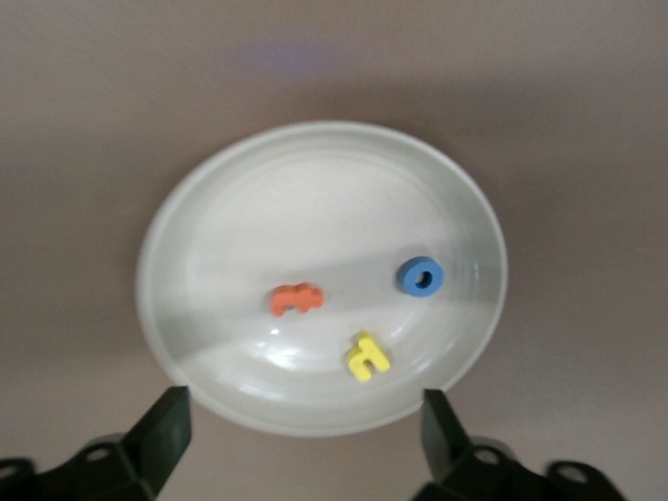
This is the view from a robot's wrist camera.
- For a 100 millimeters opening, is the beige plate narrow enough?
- no
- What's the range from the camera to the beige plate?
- about 211 millimeters
